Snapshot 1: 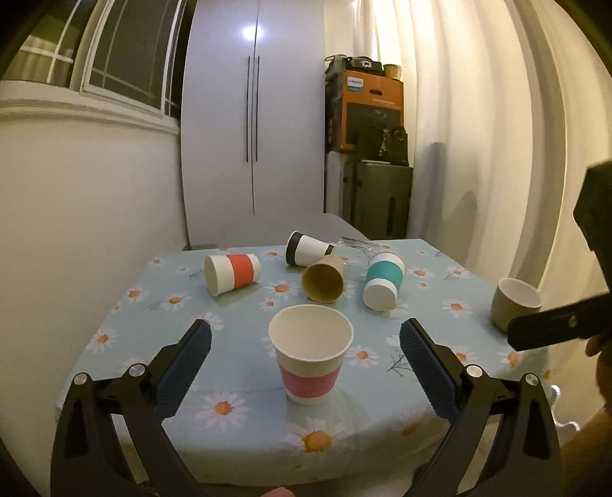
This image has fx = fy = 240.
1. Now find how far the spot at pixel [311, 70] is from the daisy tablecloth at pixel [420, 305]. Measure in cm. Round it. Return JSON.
{"answer_cm": 165}
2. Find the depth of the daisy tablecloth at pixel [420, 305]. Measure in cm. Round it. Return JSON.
{"answer_cm": 38}
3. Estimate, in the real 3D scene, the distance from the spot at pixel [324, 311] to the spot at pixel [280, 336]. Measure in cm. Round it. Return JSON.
{"answer_cm": 5}
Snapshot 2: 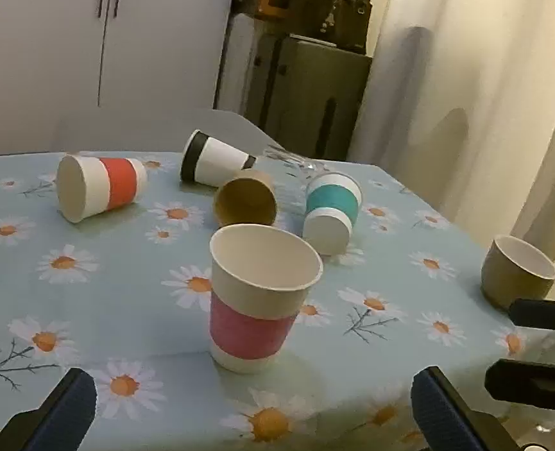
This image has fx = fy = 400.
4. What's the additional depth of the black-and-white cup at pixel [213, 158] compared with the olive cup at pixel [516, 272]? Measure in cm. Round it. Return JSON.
{"answer_cm": 11}
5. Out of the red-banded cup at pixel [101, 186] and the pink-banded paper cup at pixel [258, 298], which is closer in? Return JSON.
{"answer": "pink-banded paper cup"}
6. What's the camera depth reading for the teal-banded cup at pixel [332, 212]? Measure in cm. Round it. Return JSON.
{"answer_cm": 43}
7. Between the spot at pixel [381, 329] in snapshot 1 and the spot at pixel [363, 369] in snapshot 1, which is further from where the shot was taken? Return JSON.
{"answer": "spot at pixel [381, 329] in snapshot 1"}
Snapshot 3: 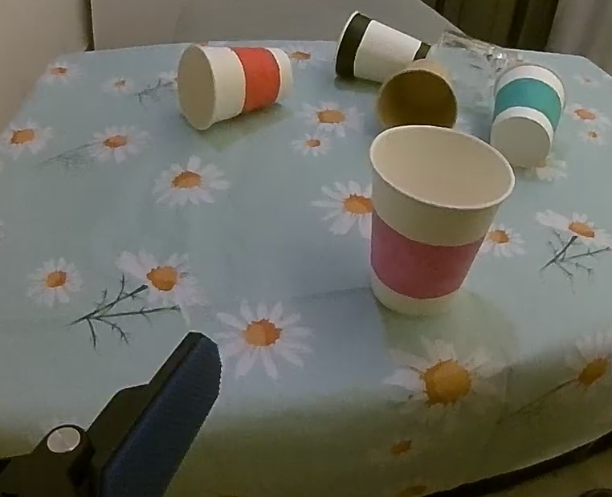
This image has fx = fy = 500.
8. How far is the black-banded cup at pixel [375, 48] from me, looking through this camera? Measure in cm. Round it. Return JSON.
{"answer_cm": 48}
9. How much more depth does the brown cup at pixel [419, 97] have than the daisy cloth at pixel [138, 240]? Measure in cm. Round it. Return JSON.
{"answer_cm": 9}
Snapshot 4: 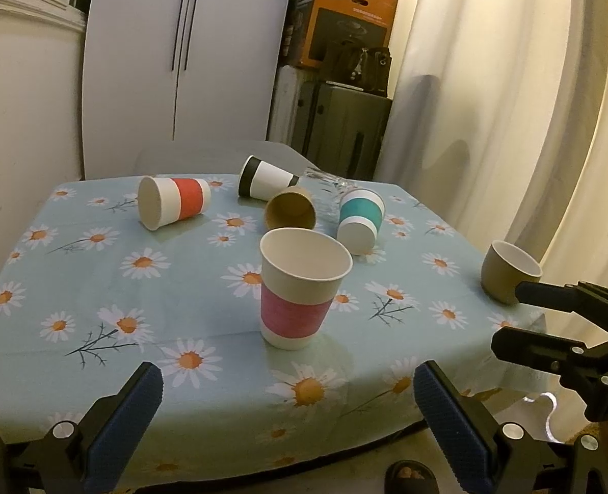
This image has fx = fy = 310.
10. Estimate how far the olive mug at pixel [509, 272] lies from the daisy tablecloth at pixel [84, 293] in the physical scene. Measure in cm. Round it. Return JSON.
{"answer_cm": 54}
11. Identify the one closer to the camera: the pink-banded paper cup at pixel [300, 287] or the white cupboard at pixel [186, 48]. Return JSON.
{"answer": "pink-banded paper cup"}
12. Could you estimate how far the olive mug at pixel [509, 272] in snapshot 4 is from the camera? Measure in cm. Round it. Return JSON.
{"answer_cm": 38}
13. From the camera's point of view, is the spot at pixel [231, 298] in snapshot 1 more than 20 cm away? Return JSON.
{"answer": true}
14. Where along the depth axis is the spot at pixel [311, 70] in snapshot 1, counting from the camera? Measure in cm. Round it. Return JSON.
{"answer_cm": 127}
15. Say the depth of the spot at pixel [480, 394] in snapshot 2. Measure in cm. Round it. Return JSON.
{"answer_cm": 36}
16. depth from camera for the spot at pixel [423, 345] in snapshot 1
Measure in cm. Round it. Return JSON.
{"answer_cm": 9}
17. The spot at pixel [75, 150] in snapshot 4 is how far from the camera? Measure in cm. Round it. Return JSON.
{"answer_cm": 124}
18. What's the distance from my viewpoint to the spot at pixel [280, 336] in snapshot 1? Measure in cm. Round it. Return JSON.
{"answer_cm": 20}
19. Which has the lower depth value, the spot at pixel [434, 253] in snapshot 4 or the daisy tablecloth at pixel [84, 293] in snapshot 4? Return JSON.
{"answer": "daisy tablecloth at pixel [84, 293] in snapshot 4"}
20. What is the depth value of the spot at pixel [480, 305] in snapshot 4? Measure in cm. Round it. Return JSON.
{"answer_cm": 39}
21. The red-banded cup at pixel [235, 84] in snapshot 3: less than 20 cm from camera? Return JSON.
{"answer": false}
